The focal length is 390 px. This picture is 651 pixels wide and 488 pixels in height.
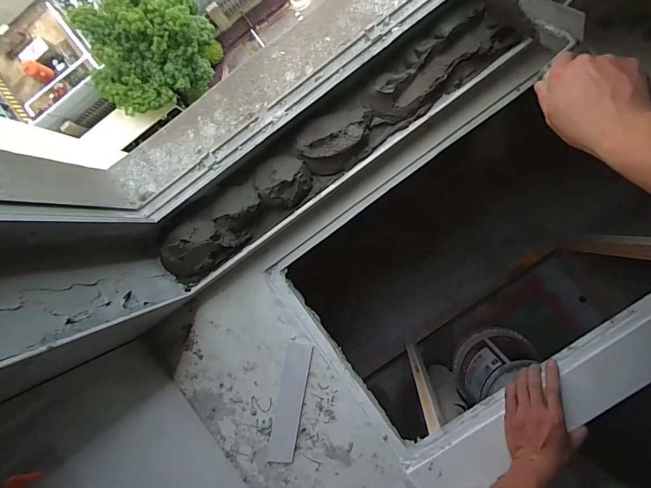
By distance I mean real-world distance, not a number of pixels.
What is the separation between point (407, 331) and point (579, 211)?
0.758m

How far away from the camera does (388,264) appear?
1.483 m

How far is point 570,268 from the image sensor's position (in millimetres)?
1508

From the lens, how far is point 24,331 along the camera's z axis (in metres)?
0.412

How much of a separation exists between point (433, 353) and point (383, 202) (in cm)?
63.9

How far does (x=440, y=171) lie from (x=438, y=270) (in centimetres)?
38.4

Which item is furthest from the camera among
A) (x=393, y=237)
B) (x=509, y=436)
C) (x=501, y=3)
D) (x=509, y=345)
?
(x=393, y=237)

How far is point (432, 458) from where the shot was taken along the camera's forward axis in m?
0.724

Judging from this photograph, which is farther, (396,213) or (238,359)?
(396,213)

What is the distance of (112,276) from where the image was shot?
0.595 metres

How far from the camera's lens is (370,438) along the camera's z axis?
732 millimetres

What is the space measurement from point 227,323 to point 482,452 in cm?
52.3

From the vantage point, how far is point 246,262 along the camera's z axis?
0.734 metres

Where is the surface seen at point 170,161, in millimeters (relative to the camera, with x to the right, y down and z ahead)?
(-293, -158, 751)

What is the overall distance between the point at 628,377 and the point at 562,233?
0.835 meters

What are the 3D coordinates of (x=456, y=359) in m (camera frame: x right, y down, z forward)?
(0.511, 0.448, 1.505)

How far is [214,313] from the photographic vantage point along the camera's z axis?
2.483 feet

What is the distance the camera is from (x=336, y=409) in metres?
0.735

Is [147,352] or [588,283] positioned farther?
[588,283]

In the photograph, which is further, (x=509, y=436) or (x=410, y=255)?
(x=410, y=255)

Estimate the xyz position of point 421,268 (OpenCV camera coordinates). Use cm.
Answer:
(37.9, 9.6, 151.0)

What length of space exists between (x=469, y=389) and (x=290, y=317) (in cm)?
89.9

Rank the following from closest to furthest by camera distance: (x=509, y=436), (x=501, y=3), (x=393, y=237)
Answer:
(x=501, y=3), (x=509, y=436), (x=393, y=237)
